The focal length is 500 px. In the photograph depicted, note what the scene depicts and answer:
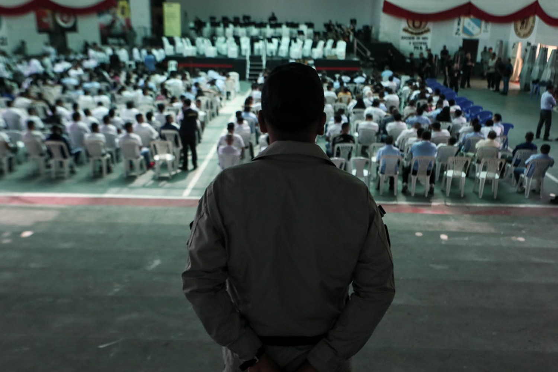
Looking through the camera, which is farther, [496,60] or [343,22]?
[343,22]

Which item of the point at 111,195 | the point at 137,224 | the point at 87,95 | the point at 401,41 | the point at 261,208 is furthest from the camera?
the point at 401,41

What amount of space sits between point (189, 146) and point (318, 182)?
9162 millimetres

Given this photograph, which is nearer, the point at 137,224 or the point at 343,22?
the point at 137,224

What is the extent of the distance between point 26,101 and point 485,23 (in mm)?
18986

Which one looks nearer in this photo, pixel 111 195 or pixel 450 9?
pixel 111 195

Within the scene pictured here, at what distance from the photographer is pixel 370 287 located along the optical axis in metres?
1.51

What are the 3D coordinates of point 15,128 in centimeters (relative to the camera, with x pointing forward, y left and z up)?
(970, 516, 112)

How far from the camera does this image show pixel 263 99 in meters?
1.54

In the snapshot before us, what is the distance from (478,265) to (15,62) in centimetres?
1852

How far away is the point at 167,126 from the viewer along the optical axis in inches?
354

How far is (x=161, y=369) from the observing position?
2998 millimetres

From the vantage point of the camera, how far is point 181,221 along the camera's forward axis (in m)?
6.43

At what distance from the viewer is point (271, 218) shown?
4.79ft

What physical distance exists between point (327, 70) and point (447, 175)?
41.3ft

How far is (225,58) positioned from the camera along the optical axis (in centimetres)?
1950

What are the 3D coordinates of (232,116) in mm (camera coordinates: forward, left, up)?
(13227, 1243, 1838)

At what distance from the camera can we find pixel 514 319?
12.0 feet

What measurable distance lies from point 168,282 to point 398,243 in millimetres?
2569

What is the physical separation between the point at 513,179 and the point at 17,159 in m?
8.99

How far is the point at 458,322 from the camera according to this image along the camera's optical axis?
11.9 ft

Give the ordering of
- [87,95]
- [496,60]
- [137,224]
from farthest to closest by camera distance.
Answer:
[496,60] > [87,95] > [137,224]

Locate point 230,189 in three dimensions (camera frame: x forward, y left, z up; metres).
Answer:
(1.47, 0.14, -0.01)
